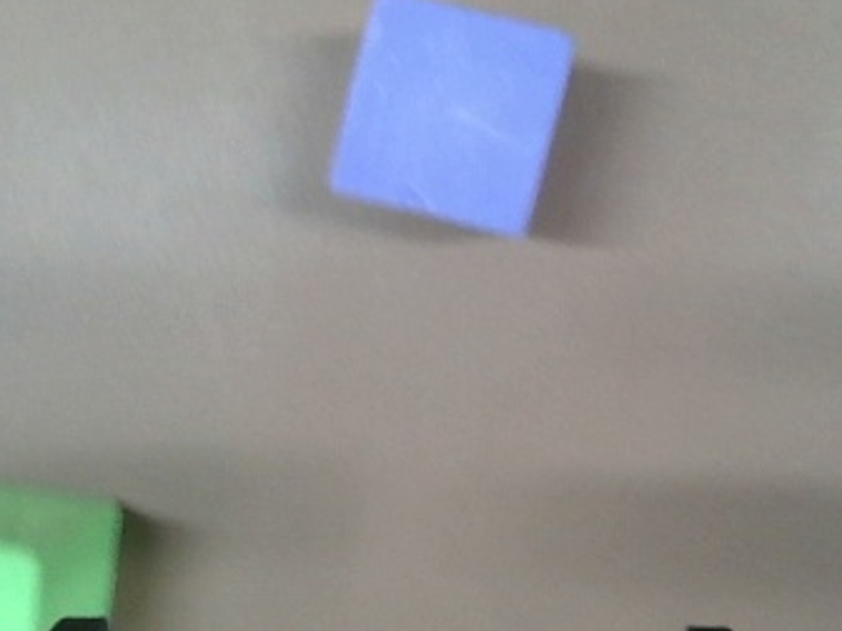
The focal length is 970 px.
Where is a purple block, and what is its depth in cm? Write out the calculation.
Location: (459, 86)
Endpoints: (427, 214), (476, 12)
Size in the image = √((476 - 427)² + (214 - 12)²) = 208 px
Real size ≈ 6.0 cm
Distance = focal length · real size / size in the image = 970 · 6.0 / 208 = 28.0 cm
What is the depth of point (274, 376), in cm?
34.8
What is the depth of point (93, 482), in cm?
35.7
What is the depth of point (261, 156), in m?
0.34
